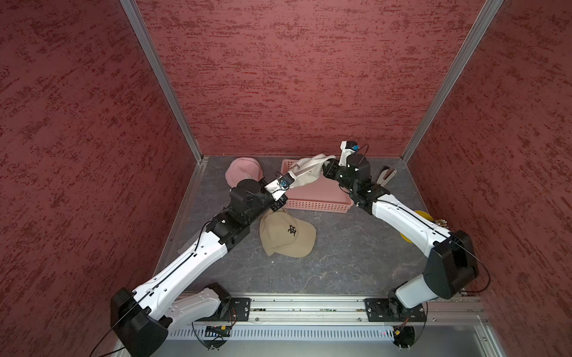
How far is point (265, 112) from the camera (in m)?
1.04
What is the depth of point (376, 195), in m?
0.60
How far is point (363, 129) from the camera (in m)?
1.13
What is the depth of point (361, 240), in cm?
92.7
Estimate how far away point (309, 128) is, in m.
1.12
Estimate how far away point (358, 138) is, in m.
1.18
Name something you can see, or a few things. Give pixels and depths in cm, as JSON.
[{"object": "beige baseball cap", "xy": [283, 233], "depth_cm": 87.2}]
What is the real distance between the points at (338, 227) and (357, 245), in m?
0.11
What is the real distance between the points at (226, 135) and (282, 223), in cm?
59.1
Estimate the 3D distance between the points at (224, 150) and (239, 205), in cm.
81.1
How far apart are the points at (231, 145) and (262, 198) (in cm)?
71.6
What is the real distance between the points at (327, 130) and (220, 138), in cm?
57.8
